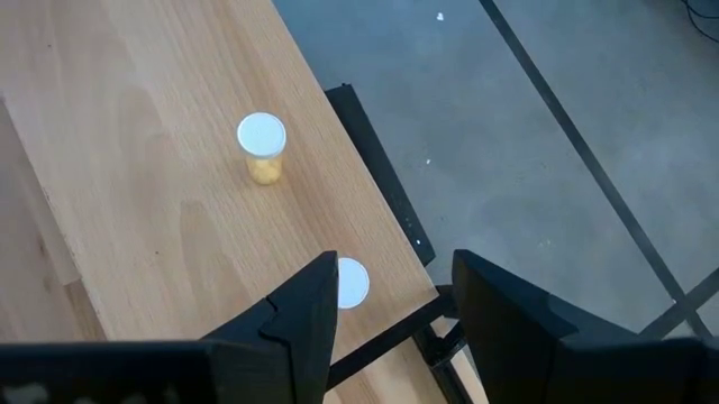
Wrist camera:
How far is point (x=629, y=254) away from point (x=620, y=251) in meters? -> 0.05
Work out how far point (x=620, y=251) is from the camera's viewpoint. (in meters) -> 1.54
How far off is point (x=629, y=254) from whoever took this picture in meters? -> 1.55
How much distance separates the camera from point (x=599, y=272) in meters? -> 1.49
